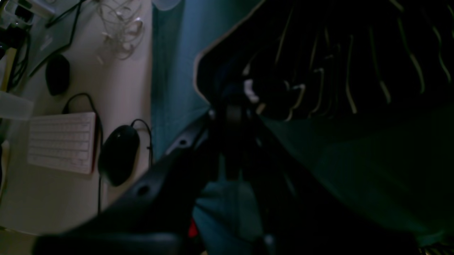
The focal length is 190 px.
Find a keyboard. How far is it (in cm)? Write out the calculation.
Location: (61, 142)
Opposite edges: (59, 169), (63, 114)
Apparent span = sqrt((63 - 59)^2 + (169 - 114)^2) = 55 px
Physical span: about 12.6 cm
Depth = focal length * physical span / apparent span = 190 * 12.6 / 55 = 43.5 cm
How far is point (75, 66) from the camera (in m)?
0.500
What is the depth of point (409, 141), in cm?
17.5
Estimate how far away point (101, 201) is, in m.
0.357
